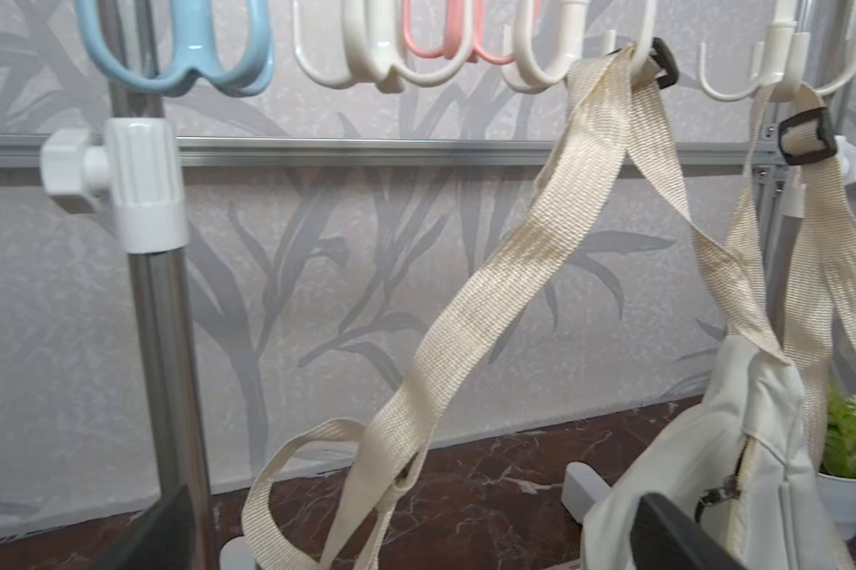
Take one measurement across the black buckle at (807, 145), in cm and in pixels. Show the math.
Physical size ≈ 2.8 cm
Endpoints: (799, 113), (812, 163)
Apparent size = √((812 − 799)² + (163 − 113)²) = 52 px
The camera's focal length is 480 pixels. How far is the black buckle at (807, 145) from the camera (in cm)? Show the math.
Depth = focal length × physical size / apparent size = 480 × 2.8 / 52 = 25.8 cm
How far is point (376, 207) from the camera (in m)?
0.613
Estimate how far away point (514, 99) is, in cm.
64.2
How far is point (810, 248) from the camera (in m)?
0.285
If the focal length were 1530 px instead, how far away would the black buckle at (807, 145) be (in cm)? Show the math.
Depth = focal length × physical size / apparent size = 1530 × 2.8 / 52 = 82.4 cm
